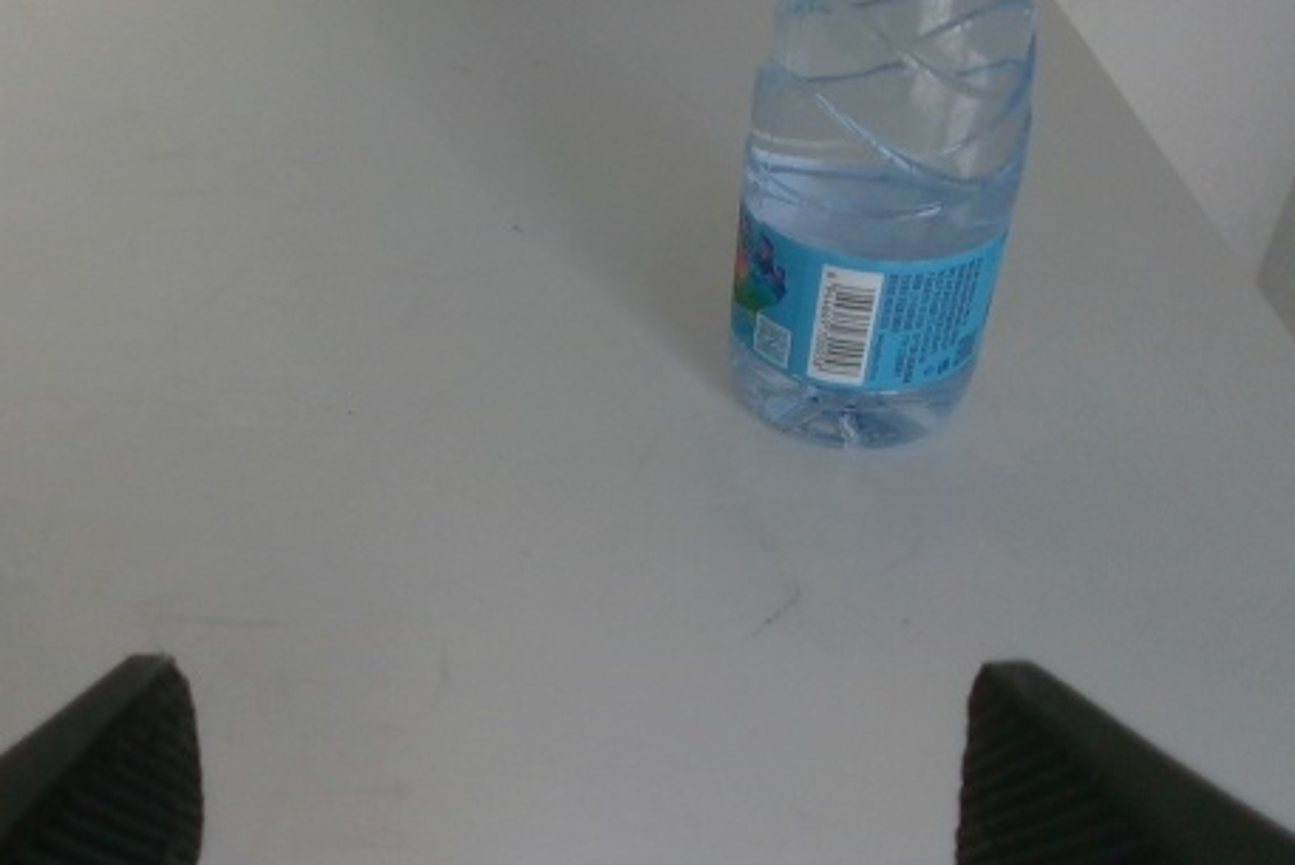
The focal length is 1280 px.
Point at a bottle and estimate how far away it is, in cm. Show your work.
Location: (891, 131)
Edges: (746, 151), (1019, 179)
Size in pixels = sqrt((1019 - 746)**2 + (179 - 151)**2) = 274 px
Physical size ~ 6.3 cm
Depth = focal length * physical size / size in pixels = 1280 * 6.3 / 274 = 29.4 cm
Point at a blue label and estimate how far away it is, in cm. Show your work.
Location: (857, 321)
Edges: (735, 291), (983, 318)
Size in pixels = sqrt((983 - 735)**2 + (318 - 291)**2) = 249 px
Physical size ~ 6.1 cm
Depth = focal length * physical size / size in pixels = 1280 * 6.1 / 249 = 31.4 cm
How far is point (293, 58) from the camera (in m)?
0.54
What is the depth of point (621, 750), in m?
0.27
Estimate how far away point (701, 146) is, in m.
0.48
